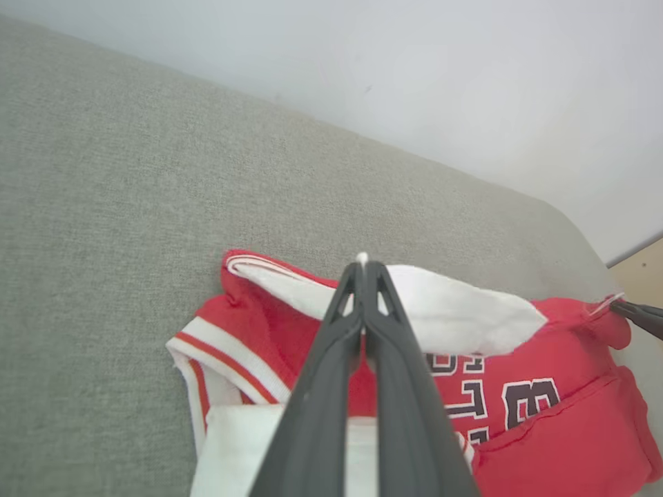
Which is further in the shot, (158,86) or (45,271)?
(158,86)

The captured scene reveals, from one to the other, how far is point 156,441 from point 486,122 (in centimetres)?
66.0

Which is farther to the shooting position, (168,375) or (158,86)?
(158,86)

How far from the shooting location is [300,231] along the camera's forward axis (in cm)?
24.8

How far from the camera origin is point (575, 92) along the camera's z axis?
1.882 ft

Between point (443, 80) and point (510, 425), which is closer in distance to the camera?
point (510, 425)

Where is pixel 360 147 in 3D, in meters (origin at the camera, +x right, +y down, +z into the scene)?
(0.033, -0.116, 0.387)

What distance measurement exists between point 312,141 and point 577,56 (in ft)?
1.68

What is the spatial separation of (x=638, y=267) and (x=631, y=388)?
3.143 feet

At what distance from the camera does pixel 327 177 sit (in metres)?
0.31

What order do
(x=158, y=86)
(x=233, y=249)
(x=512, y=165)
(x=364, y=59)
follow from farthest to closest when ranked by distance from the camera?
(x=512, y=165)
(x=364, y=59)
(x=158, y=86)
(x=233, y=249)

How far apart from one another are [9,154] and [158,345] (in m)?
0.14

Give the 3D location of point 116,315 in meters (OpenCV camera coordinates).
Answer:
(-0.101, 0.031, 0.161)

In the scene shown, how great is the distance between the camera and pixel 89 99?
0.783 ft

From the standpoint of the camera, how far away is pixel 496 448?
202 mm

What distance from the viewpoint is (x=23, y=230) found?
0.541ft

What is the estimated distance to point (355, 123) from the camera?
55.7 cm

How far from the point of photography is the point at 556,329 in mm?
306

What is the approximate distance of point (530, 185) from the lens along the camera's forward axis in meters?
0.75

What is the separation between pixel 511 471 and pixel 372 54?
0.51 m

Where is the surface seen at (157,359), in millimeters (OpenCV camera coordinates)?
(-81, 52, 158)

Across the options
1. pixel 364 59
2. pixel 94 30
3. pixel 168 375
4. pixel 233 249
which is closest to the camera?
pixel 168 375

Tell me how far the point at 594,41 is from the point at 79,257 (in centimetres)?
73.0
